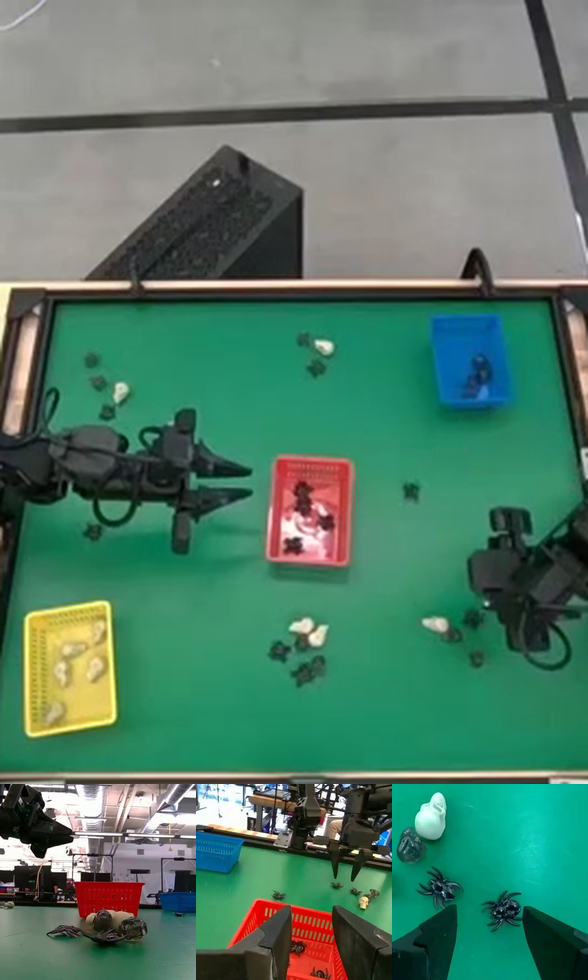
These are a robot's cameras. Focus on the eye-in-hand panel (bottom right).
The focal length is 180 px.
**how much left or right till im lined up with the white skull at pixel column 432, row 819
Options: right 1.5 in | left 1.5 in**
left 1.5 in

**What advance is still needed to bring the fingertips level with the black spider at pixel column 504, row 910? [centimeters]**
1.1 cm

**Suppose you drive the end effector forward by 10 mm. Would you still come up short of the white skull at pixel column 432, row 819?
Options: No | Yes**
Yes

